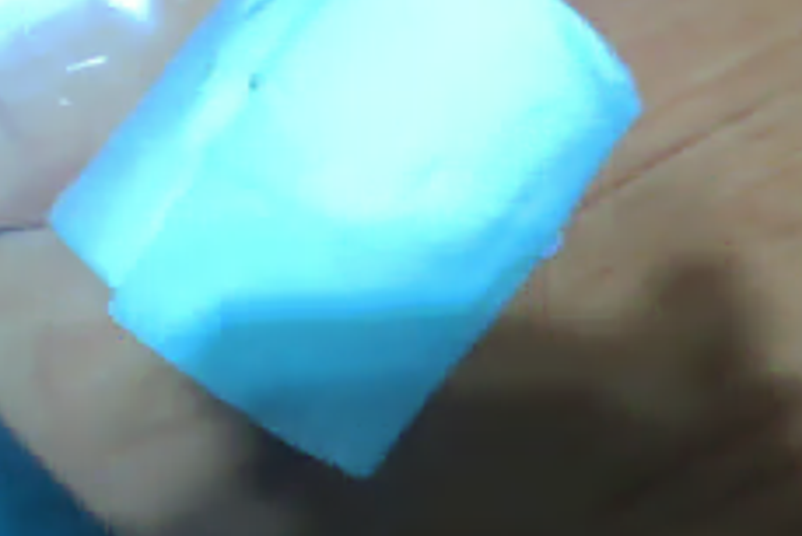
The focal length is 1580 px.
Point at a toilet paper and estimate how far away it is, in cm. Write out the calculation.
Pixel: (316, 208)
Edge pixels: (194, 38), (509, 296)
Size in pixels = √((509 - 194)² + (296 - 38)²) = 407 px
Real size ≈ 9.0 cm
Distance = focal length × real size / size in pixels = 1580 × 9.0 / 407 = 34.9 cm
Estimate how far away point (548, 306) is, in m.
0.429
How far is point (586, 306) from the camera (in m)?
0.430
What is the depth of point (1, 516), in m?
0.417
